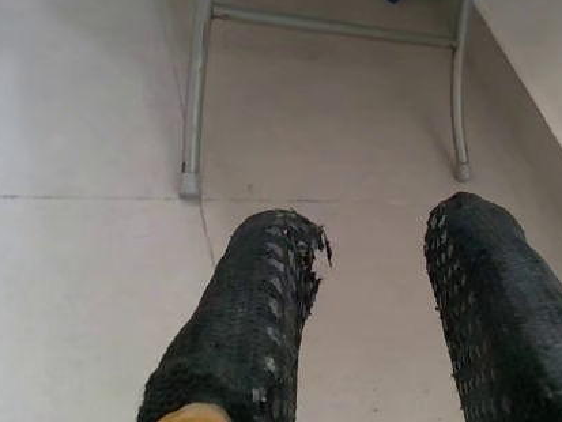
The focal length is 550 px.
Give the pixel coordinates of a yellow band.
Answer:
[195, 418]

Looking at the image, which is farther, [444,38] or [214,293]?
[444,38]

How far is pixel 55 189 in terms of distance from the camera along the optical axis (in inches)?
26.75

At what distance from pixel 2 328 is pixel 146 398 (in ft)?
1.887

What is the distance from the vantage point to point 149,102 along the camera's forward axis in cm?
80.9

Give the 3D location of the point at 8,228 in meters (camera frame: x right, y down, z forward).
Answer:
(-0.302, 0.019, 0.634)

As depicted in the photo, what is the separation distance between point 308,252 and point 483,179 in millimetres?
982

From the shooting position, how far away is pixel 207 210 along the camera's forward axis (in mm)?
741

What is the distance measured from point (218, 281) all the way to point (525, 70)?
120.0cm

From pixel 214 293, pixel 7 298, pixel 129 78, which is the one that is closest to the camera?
pixel 214 293

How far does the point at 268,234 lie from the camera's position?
82 millimetres

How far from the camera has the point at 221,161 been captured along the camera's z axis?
31.26 inches

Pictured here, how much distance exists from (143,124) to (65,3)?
0.793 feet

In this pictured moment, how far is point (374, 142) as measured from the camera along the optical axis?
3.024 feet

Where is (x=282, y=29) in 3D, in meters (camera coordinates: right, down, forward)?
(0.003, -0.330, 1.002)

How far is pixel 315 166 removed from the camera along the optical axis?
2.764 ft

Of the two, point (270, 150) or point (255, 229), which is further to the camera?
point (270, 150)

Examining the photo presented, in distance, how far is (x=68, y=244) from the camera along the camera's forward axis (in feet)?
2.120
